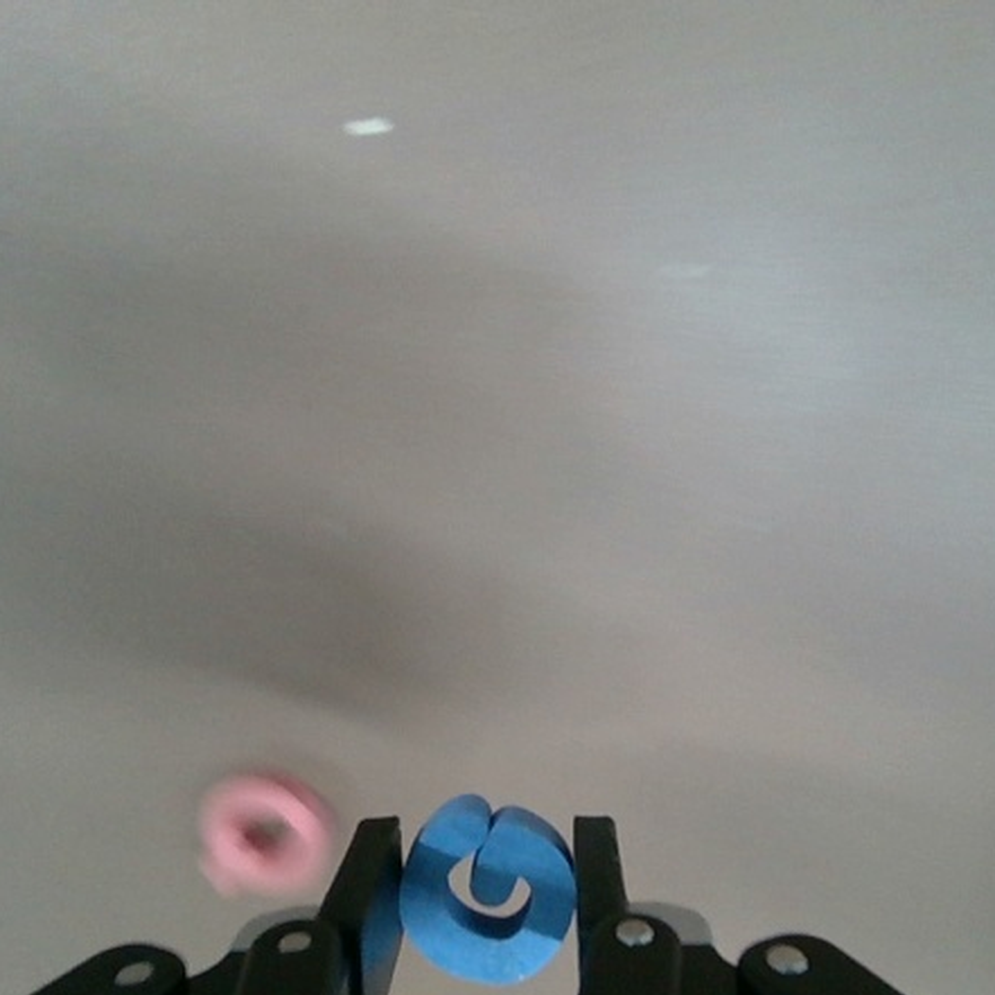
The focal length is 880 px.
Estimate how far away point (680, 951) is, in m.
0.114
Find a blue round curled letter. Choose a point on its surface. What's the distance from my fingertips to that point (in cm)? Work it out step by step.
Where the fingertips would meet: at (484, 862), depth ~ 16.4 cm
Blue round curled letter: at (495, 948), depth ~ 15.0 cm
Forward = object depth - fingertip depth = 15.0 - 16.4 = -1.4 cm
Right of the fingertips ~ 0.3 cm
Down from the fingertips ~ 1.0 cm
Total distance = sqrt(forward**2 + right**2 + down**2) = sqrt((-1.4)**2 + 0.3**2 + 1.0**2) = 1.7 cm
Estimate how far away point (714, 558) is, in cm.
23.4
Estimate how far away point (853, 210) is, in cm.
21.1
